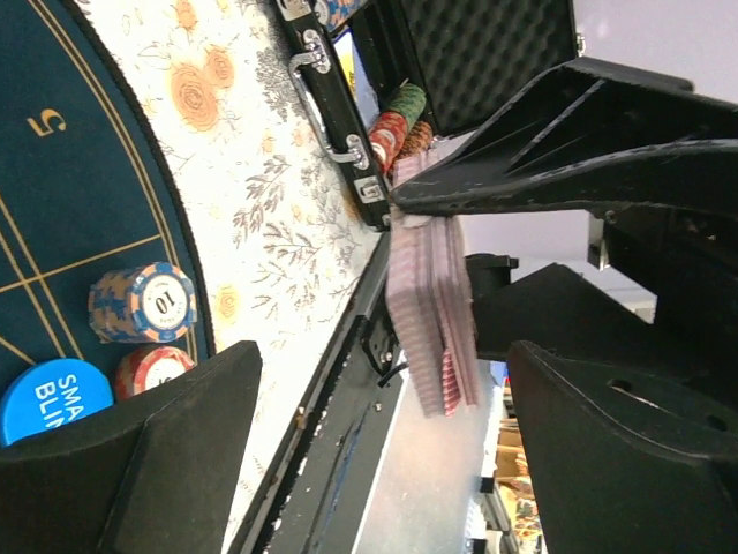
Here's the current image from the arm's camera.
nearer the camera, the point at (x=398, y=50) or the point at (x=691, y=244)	the point at (x=691, y=244)
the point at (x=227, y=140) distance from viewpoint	366mm
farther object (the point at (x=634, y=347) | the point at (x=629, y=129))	the point at (x=634, y=347)
